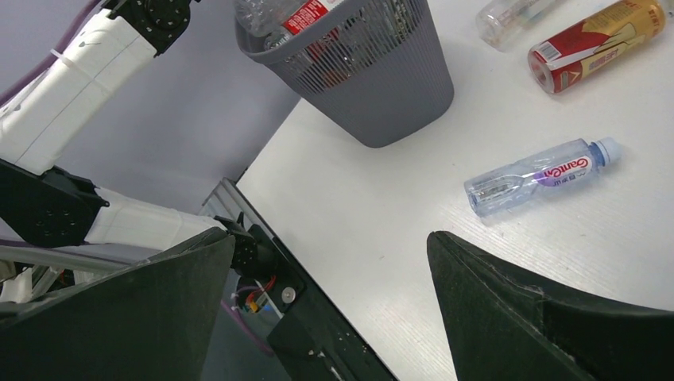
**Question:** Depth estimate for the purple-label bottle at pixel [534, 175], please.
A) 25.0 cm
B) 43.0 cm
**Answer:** B)

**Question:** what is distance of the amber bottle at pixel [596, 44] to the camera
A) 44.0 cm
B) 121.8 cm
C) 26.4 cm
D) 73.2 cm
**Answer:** A)

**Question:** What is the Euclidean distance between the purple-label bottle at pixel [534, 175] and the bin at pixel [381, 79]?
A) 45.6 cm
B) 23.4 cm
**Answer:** B)

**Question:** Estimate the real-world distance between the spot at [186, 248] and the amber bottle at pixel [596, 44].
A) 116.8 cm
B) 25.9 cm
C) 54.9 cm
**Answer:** C)

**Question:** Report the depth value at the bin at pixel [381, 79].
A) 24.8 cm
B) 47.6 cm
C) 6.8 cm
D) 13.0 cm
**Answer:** B)

